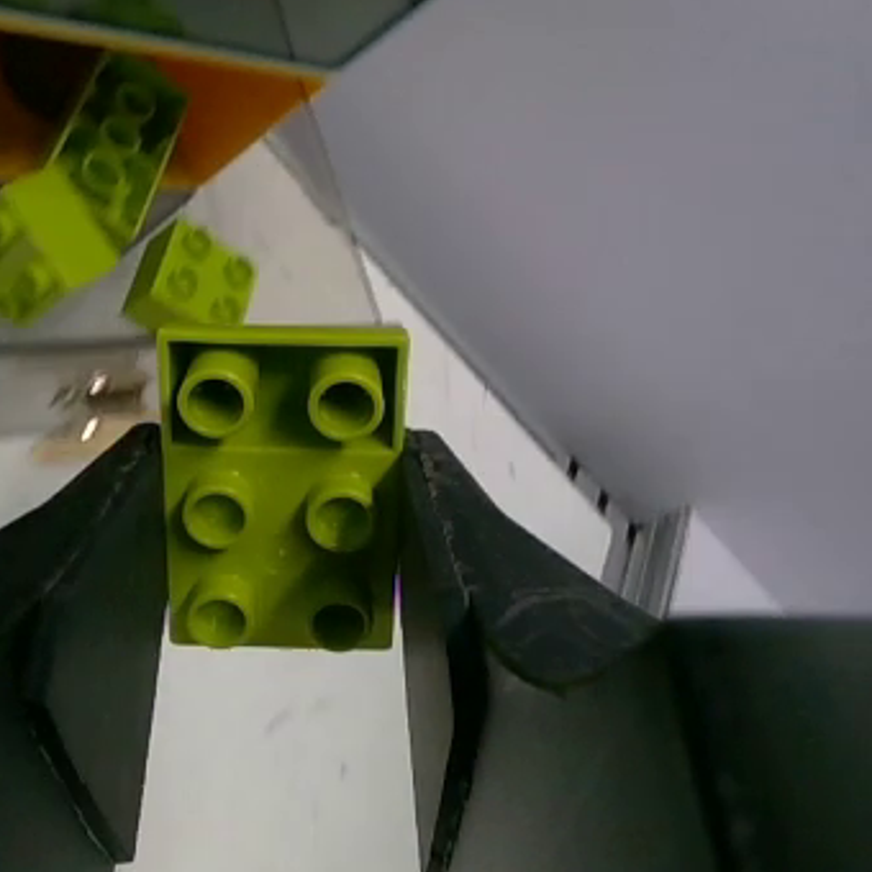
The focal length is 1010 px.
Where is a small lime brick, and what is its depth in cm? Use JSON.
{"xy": [196, 278], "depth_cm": 29.8}
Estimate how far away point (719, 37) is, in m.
0.461
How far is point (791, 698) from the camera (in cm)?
3.2
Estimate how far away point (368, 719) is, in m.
0.417
